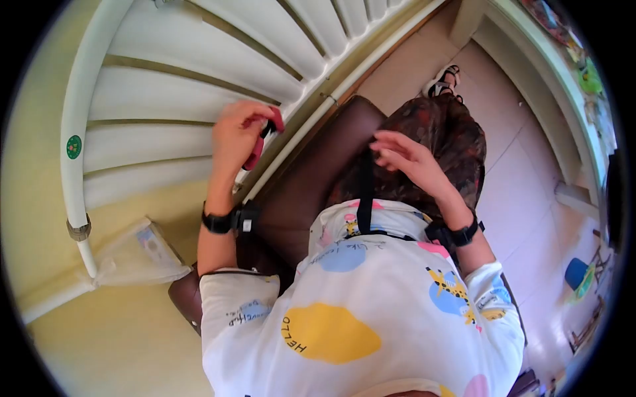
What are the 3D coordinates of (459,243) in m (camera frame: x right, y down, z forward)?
(0.252, 0.073, 0.275)

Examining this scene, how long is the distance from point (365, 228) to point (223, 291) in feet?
0.889

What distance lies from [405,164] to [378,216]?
0.439 feet

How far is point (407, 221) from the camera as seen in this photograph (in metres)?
0.381

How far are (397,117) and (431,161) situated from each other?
190 mm

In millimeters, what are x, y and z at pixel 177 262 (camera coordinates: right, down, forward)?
(-371, 172, 457)

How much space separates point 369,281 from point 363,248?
67mm

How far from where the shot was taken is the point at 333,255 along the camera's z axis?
0.915ft

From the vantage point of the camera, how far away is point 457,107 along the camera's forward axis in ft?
1.634

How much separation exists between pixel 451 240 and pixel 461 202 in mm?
72

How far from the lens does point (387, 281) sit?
0.214 m

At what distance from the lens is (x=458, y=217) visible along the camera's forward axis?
26.1 cm

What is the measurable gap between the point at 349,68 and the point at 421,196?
0.528 metres

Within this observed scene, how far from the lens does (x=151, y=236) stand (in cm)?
44.0

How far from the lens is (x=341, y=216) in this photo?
0.419m

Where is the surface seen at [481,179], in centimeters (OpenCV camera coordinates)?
(46.1, -5.7, 40.8)

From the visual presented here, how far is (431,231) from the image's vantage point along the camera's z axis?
312 mm

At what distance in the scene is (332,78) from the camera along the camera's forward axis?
0.634m
